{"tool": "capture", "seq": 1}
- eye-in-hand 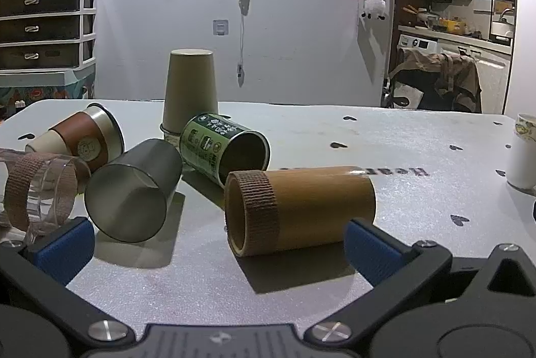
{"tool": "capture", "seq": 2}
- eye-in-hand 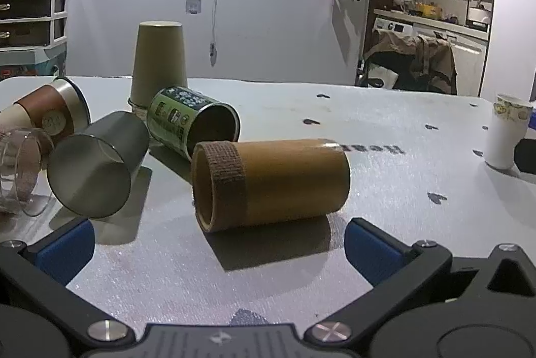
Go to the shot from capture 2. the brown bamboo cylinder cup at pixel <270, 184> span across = 6.5 cm
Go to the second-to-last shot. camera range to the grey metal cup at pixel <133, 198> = 30.8 cm
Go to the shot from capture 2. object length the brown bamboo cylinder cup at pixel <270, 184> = 13.2 cm
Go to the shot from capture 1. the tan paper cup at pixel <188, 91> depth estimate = 46.7 cm
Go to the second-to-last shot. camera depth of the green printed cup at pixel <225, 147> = 38.7 cm
